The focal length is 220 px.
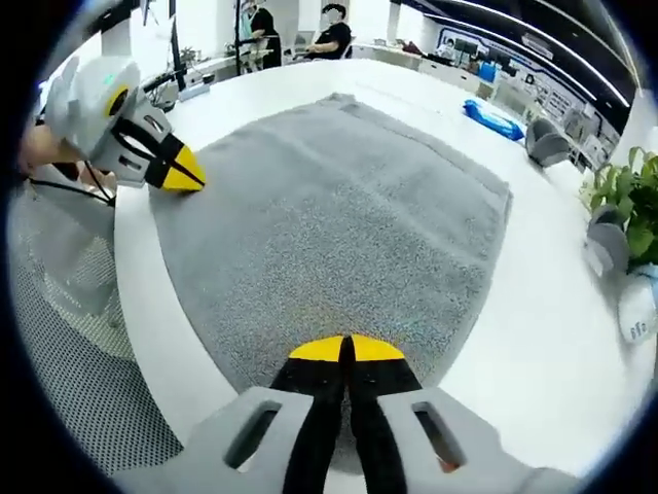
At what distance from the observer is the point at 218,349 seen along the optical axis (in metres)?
0.108

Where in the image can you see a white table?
(535,310)

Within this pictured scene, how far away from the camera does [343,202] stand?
183 mm

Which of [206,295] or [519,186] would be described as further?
[519,186]

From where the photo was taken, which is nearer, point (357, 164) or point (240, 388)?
point (240, 388)

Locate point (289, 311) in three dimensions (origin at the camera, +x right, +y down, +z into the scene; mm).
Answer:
(-32, 45, 128)

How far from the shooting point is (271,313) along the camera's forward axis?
0.126 m

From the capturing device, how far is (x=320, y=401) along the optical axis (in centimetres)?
5.6

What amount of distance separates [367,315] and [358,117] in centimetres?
29.1

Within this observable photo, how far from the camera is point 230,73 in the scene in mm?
1539

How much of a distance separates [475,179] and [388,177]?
0.411 feet

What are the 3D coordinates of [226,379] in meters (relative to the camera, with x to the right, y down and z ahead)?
(-0.070, 0.085, 0.098)

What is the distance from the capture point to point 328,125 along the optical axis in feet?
0.903

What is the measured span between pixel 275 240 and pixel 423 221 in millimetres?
122

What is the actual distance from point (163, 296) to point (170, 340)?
3.6 cm

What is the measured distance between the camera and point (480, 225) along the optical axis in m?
0.182

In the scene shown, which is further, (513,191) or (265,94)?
(265,94)

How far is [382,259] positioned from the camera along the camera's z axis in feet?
0.501
